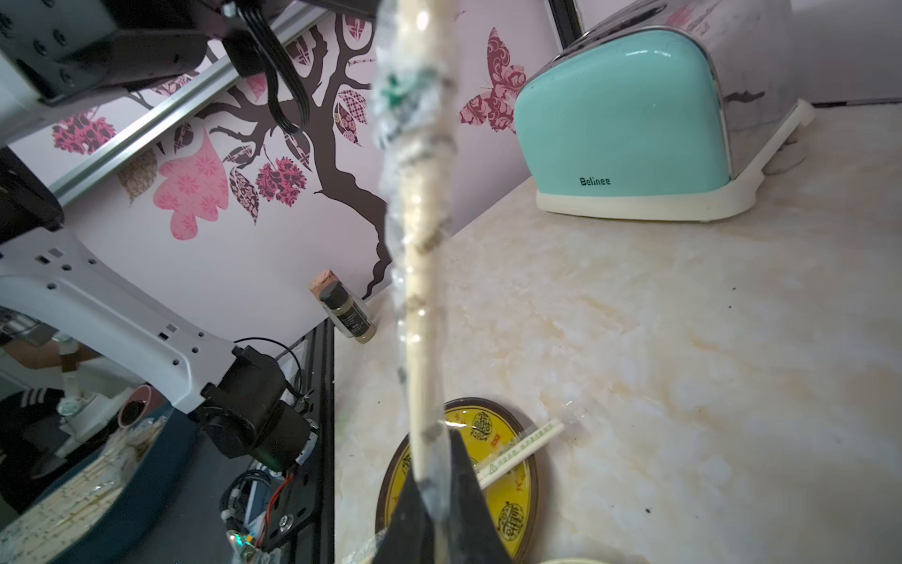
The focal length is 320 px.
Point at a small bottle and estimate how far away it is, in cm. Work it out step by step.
Pixel: (347, 312)
Edge pixels: (326, 286), (371, 337)
Apparent size = √((371 − 326)² + (337 − 286)²) = 68 px
Physical size ≈ 11.1 cm
Distance = focal length × physical size ÷ apparent size = 320 × 11.1 ÷ 68 = 52.2 cm
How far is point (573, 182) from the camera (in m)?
0.433
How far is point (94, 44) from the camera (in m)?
0.141
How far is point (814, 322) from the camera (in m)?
0.228
